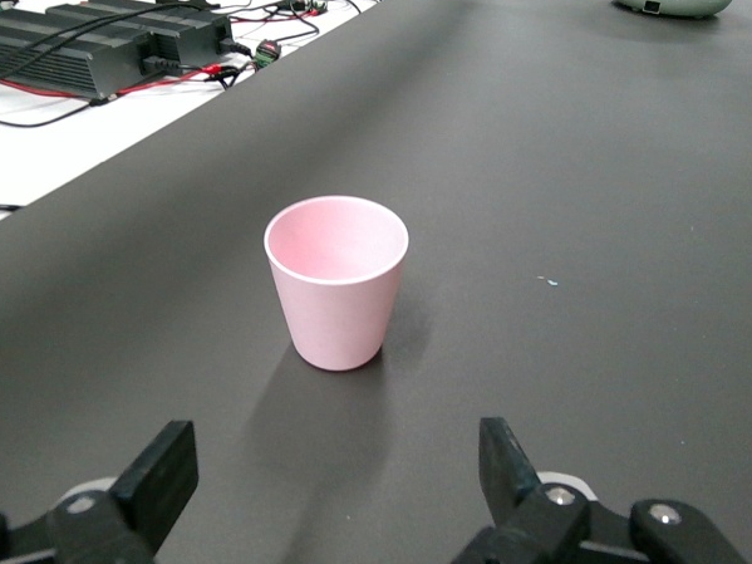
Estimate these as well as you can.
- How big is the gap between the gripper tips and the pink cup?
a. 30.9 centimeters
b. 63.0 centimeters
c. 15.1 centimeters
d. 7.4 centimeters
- c. 15.1 centimeters
